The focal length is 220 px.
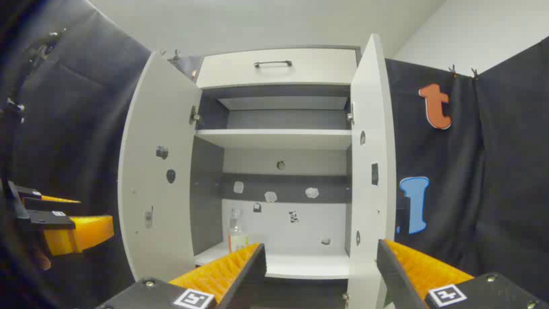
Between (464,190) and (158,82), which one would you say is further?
(464,190)

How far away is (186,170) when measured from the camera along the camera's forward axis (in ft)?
1.91

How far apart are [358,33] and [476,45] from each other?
1496 millimetres

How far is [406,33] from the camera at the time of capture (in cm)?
179.2

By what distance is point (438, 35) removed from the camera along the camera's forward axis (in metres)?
1.24

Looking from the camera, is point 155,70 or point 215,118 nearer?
point 155,70

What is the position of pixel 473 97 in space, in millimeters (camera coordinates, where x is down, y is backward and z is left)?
(-395, -807, -1132)

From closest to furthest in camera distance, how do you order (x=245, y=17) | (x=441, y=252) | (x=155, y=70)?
(x=155, y=70)
(x=441, y=252)
(x=245, y=17)

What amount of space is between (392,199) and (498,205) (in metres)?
0.98

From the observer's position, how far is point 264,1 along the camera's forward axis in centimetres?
163.7

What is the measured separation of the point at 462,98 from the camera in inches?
32.58

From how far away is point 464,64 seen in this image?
3.088 ft

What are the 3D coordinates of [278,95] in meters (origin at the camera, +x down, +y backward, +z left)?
(-0.224, -0.692, -0.009)

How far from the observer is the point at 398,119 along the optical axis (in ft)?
2.85

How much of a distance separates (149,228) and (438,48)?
7.455 feet

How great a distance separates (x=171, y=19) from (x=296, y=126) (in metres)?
2.25

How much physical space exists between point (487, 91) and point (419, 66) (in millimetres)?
462

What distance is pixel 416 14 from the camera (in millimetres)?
1426

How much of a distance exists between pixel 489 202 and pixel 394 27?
7.425 ft

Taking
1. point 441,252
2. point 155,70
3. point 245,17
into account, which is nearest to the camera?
point 155,70

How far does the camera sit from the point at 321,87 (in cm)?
61.6

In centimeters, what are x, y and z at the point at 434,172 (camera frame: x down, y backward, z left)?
(9.7, -80.3, -74.5)

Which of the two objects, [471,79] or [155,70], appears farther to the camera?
[471,79]
